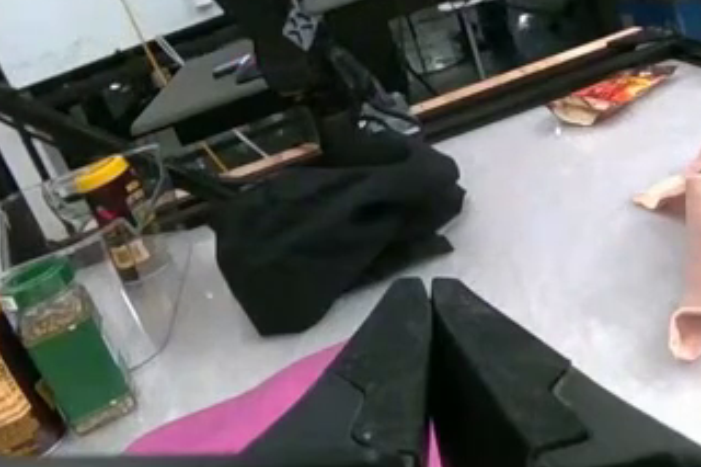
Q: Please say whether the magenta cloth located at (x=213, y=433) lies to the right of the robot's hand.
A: Nope.
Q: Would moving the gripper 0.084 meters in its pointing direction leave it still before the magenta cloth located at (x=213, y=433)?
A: Yep.
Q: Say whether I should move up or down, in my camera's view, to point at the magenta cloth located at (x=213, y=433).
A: down
